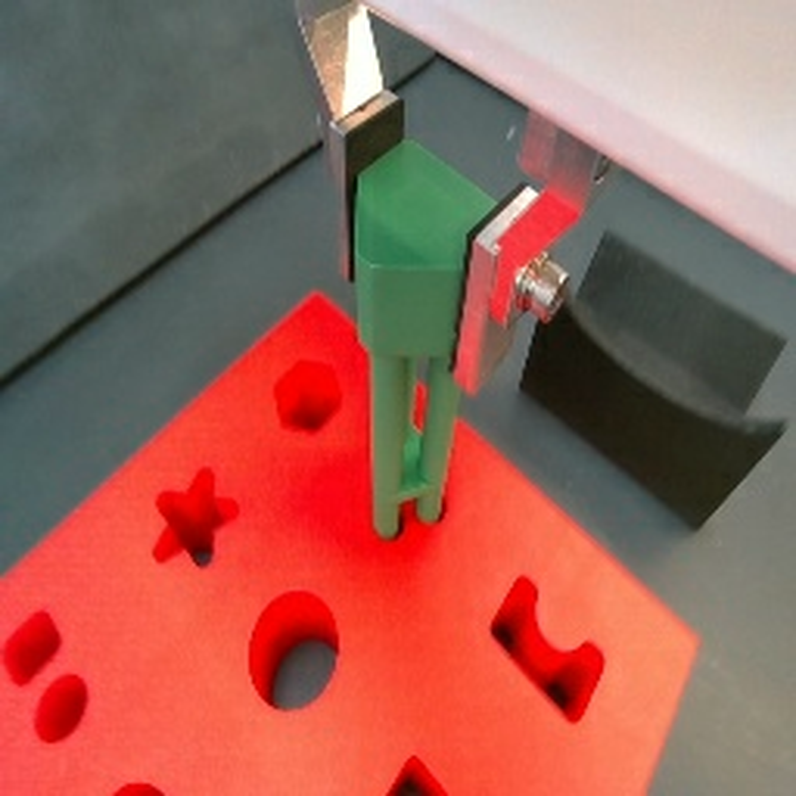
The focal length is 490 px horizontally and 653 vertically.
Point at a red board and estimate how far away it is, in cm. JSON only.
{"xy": [489, 648], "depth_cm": 19.2}
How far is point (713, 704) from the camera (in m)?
0.228
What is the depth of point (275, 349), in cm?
26.2
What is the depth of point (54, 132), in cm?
32.4
